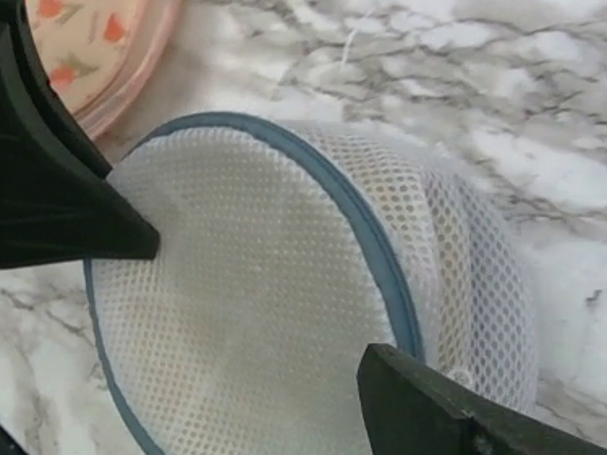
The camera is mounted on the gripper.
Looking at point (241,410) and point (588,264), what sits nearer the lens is point (241,410).
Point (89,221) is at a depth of 28.3 cm.
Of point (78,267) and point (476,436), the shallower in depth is point (476,436).
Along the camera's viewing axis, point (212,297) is 29.0 cm out.
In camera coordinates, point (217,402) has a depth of 29.3 cm.
